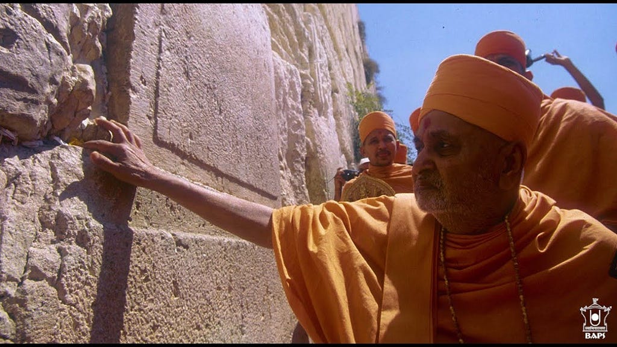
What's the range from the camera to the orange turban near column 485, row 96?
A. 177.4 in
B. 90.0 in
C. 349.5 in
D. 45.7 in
D.

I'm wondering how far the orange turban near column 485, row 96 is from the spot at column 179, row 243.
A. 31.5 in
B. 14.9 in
A.

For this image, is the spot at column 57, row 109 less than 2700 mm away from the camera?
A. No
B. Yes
B.

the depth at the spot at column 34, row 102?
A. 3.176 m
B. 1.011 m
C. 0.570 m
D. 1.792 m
B.

